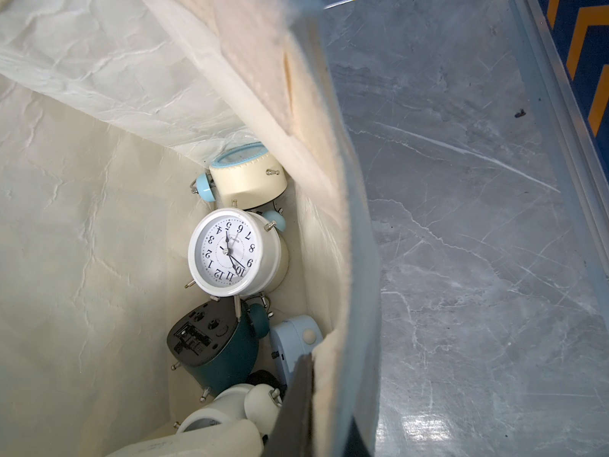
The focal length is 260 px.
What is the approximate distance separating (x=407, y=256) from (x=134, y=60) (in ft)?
0.995

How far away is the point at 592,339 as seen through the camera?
0.845 feet

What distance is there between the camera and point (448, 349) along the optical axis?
0.287 m

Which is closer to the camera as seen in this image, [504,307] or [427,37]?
[504,307]

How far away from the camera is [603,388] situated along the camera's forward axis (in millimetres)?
249

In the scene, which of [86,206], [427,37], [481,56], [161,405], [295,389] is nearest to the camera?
[295,389]

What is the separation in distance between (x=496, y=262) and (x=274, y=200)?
0.927 feet

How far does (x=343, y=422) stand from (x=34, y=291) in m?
0.278

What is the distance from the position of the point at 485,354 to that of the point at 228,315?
287 mm

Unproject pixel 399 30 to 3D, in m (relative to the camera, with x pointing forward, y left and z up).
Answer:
(0.368, -0.141, 0.272)

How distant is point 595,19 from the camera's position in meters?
0.298

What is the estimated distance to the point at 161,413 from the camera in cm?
30.0

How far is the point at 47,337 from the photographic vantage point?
0.743 feet

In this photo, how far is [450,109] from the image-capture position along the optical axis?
0.331 metres

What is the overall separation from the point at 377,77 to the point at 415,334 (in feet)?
1.072

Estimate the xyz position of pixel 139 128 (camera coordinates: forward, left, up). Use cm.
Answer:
(26.2, 16.4, 9.2)

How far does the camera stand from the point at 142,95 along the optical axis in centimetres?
19.6

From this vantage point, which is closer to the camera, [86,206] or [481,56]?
[86,206]

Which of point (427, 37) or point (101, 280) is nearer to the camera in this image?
point (101, 280)

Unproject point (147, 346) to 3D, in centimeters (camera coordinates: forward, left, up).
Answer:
(29.6, 17.4, -12.3)

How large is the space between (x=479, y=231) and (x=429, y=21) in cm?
29.3

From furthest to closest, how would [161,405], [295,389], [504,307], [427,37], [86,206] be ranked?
[427,37], [161,405], [504,307], [86,206], [295,389]

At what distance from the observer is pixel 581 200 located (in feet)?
0.958
